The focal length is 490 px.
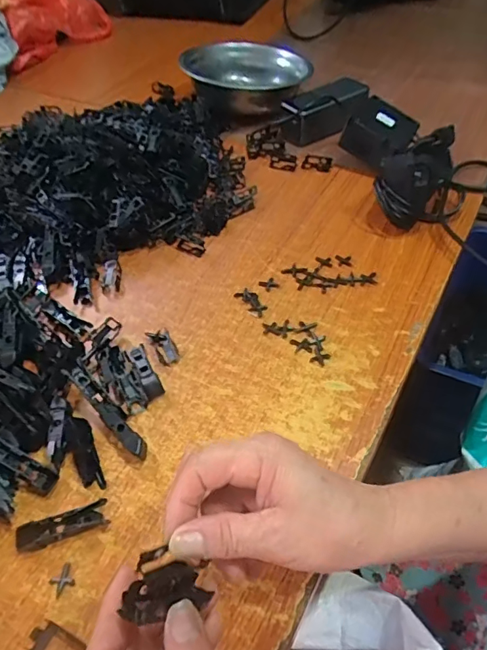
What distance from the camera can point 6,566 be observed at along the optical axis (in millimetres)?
355

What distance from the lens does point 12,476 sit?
0.385 metres

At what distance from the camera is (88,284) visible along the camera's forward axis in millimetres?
551

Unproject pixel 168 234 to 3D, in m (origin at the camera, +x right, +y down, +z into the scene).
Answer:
(-0.091, -0.109, 0.595)

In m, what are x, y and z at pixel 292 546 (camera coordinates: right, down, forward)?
(0.025, 0.116, 0.249)

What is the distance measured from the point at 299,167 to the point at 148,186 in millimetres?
221

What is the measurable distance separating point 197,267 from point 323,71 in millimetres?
746

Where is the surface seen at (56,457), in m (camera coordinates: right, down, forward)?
(-0.155, 0.110, 0.400)

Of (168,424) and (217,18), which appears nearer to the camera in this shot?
(168,424)

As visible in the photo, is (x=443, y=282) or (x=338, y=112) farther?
(x=338, y=112)

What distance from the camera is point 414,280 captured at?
20.72 inches

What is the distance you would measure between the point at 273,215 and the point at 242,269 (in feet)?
0.353

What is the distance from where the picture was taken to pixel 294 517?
0.252 meters

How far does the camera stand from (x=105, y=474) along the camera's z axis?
1.313 ft

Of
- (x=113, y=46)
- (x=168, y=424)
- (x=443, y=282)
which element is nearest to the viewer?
(x=168, y=424)

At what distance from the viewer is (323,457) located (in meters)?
0.394

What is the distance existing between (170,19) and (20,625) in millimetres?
1335

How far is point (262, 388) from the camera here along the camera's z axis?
0.445m

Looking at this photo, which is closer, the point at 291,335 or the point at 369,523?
the point at 369,523

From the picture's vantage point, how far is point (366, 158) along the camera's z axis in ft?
2.153

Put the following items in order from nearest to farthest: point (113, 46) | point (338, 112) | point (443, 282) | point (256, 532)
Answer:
1. point (256, 532)
2. point (443, 282)
3. point (338, 112)
4. point (113, 46)

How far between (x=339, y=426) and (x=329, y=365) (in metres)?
0.065

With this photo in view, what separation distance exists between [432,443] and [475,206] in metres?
0.519
